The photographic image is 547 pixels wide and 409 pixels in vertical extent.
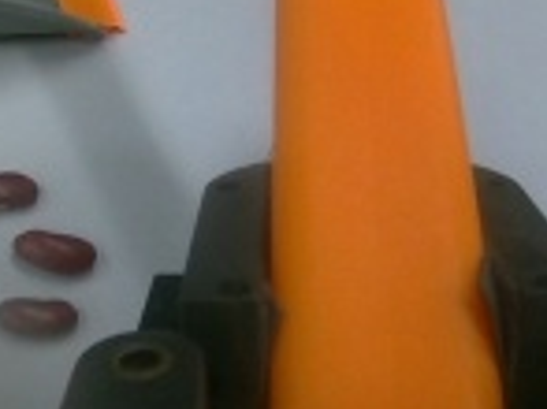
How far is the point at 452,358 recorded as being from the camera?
7.6cm

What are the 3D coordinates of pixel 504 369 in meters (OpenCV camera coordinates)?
(0.022, 0.016, 0.078)

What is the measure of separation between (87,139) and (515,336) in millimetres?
130

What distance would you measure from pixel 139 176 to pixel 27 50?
0.145ft

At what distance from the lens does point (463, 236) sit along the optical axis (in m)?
0.084

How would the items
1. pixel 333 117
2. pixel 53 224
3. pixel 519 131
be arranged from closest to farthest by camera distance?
pixel 333 117 < pixel 53 224 < pixel 519 131

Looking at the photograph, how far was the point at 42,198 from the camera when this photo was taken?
174mm

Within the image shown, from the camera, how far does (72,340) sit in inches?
6.21

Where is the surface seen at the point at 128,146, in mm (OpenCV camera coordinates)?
(-33, -13, 187)

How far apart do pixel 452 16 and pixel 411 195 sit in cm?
17.4

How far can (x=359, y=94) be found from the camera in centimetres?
8.9

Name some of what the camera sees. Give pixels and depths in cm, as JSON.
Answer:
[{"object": "orange handle", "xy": [373, 202], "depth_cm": 8.4}]

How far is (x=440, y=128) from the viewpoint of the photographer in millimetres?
89

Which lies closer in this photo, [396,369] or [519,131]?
[396,369]

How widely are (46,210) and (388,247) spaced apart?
10.8 centimetres

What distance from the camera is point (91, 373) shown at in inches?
2.74

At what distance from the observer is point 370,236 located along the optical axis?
0.083 m
